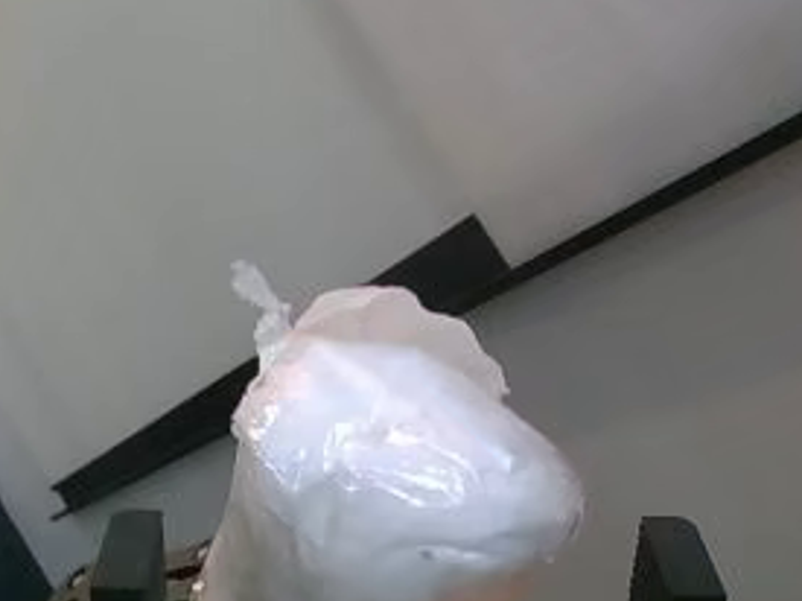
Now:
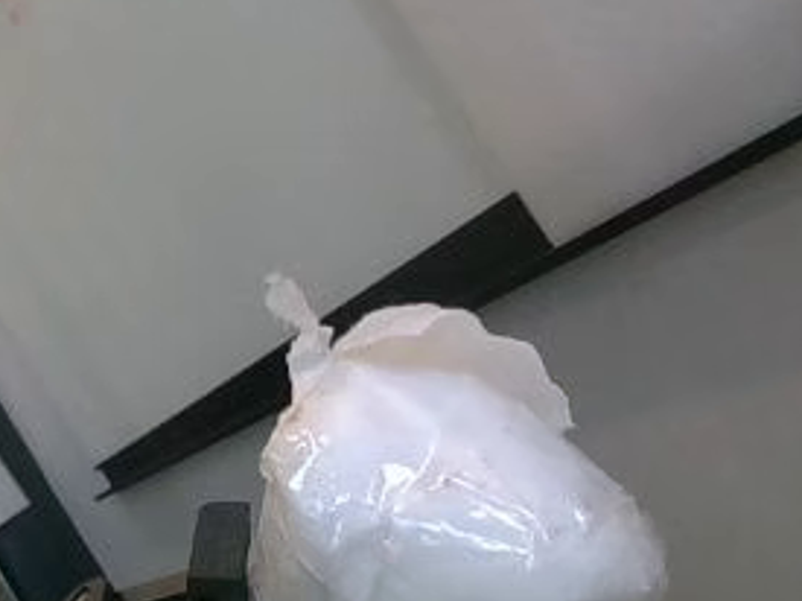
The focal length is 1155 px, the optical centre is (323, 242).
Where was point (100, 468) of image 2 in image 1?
[55, 488]
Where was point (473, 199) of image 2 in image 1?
[434, 223]
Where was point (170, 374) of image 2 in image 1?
[129, 393]
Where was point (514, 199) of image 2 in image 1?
[473, 222]
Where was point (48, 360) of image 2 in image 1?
[4, 379]
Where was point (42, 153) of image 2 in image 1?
[4, 172]
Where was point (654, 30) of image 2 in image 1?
[607, 62]
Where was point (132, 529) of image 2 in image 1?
[86, 549]
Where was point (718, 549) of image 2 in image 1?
hidden
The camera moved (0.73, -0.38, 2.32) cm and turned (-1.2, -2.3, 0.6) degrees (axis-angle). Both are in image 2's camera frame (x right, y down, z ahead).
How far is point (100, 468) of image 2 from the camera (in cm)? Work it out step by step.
Match in image 1: (55, 488)
Lens distortion: small
Corrected for the turn = (55, 488) rotated by (1.2, 2.3, -0.6) degrees = (107, 463)
Parallax in x = 107 - 100 = 7 px, too small to triangulate
Depth ≈ 185.8 cm
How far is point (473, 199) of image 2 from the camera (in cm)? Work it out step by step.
Match in image 1: (434, 223)
Lens distortion: small
Corrected for the turn = (434, 223) rotated by (1.2, 2.3, -0.6) degrees = (481, 197)
Parallax in x = 481 - 473 = 8 px, too small to triangulate
Depth ≈ 78.3 cm
